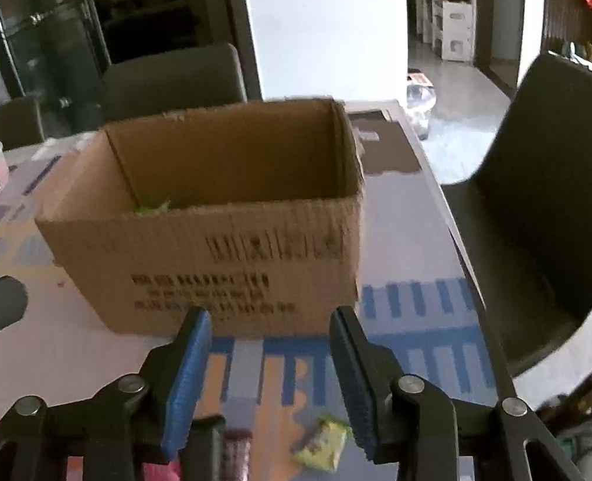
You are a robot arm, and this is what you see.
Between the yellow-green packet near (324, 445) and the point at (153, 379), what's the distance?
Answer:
18.8cm
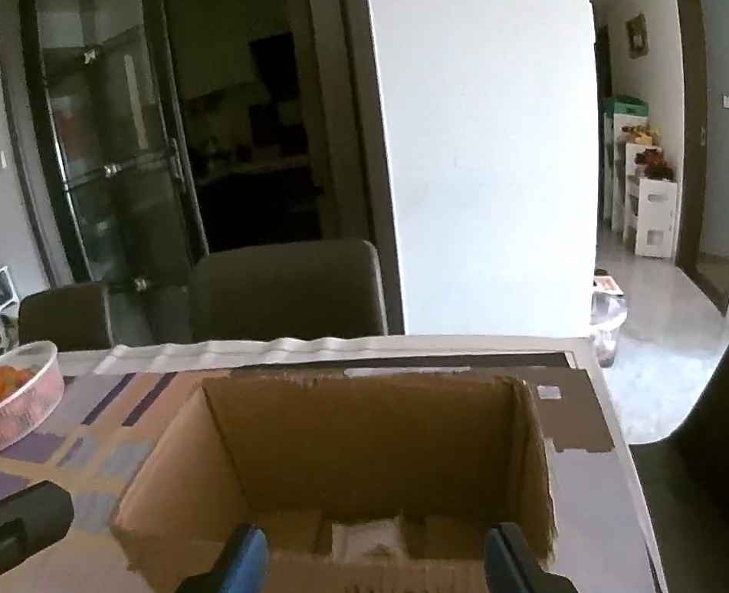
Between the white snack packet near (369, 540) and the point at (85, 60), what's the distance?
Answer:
201.2cm
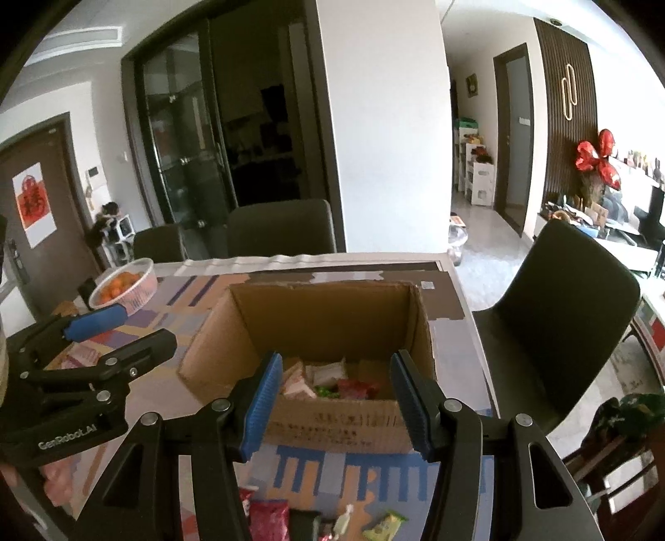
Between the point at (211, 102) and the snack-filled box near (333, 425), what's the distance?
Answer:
177.8cm
